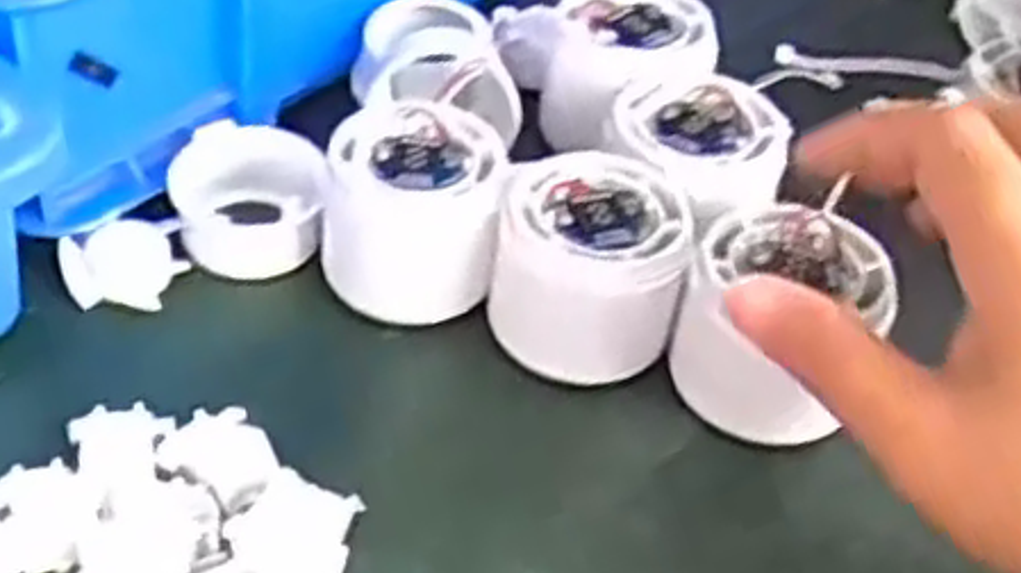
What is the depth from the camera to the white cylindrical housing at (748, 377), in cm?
43.8
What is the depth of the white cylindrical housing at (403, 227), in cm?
46.7
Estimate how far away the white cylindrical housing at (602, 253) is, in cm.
45.4
